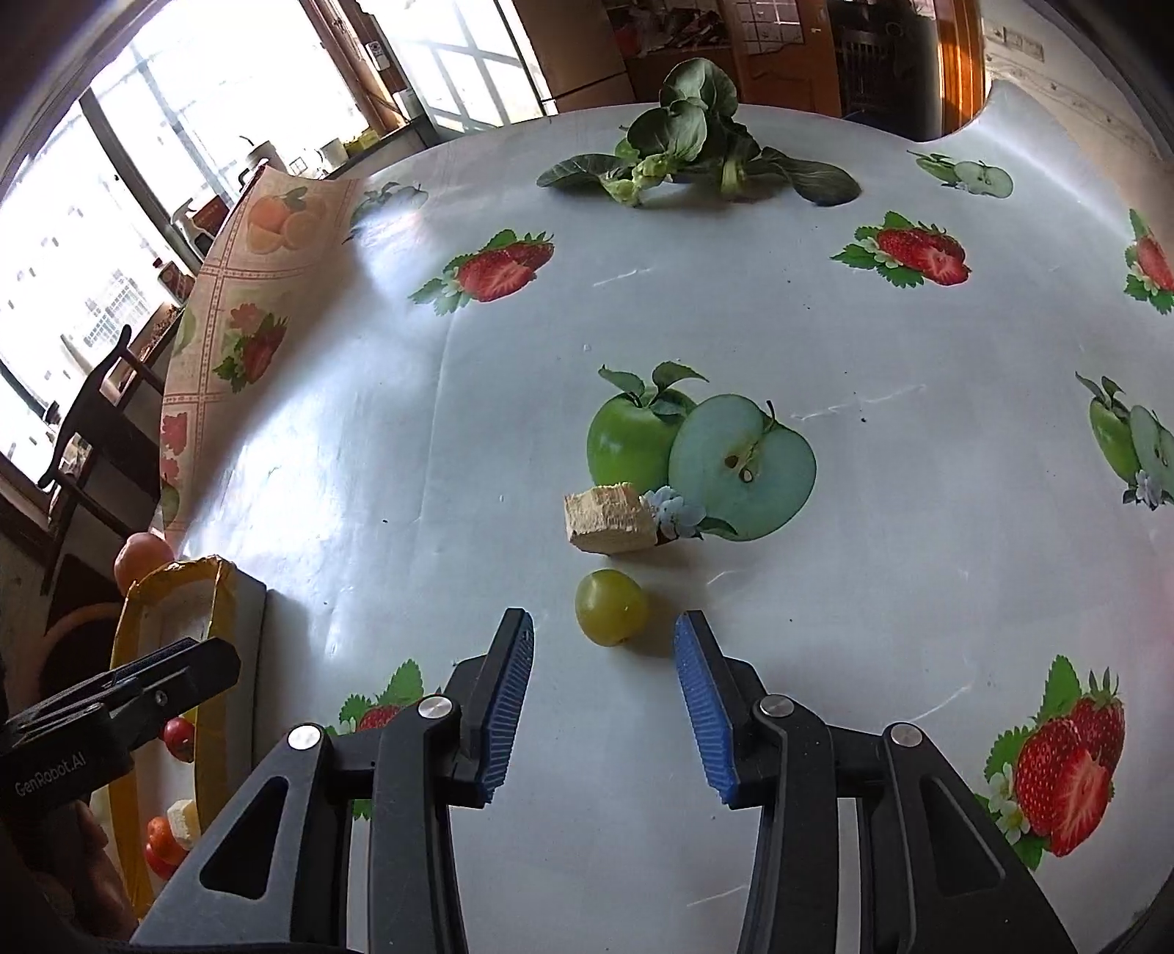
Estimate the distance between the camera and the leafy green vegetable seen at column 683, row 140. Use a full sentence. Seen from the camera, the leafy green vegetable seen at column 683, row 140 lies at a depth of 23.1 centimetres.
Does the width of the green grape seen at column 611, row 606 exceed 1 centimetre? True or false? True.
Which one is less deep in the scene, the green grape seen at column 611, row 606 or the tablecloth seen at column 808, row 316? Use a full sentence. The green grape seen at column 611, row 606 and the tablecloth seen at column 808, row 316 differ in depth, and the closer of them is the green grape.
